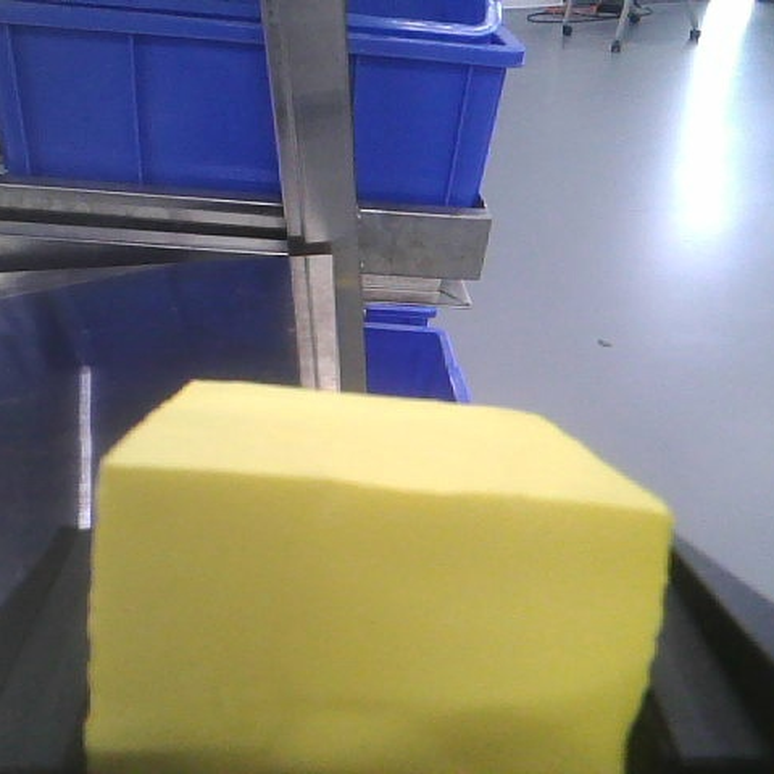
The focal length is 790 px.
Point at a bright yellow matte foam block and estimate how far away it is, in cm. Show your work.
Position in the image: (349, 584)
Edges: (94, 575), (659, 598)
Apparent span = √((659 − 94)² + (598 − 575)²) = 565 px
Actual span ≈ 5.4 cm
Depth = focal length × actual span / apparent span = 790 × 5.4 / 565 = 7.6 cm
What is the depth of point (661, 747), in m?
0.08
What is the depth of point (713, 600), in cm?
8.9
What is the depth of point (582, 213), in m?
2.38
